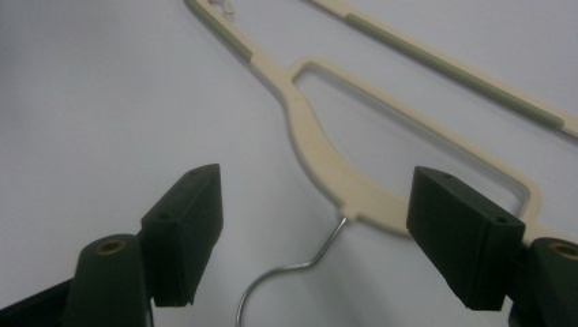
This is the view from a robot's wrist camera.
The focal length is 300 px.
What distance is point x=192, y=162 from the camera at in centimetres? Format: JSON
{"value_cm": 16.1}
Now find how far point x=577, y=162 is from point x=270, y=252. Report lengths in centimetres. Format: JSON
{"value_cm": 18.1}
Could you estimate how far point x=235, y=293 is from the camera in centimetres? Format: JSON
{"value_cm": 13.4}
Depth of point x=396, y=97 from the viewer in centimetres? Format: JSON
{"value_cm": 18.4}
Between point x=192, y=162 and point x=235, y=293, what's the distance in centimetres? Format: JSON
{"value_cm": 7.1}
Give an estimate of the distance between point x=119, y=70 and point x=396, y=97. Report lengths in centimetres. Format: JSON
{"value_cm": 17.4}
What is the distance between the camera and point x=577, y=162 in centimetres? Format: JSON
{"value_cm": 16.8}
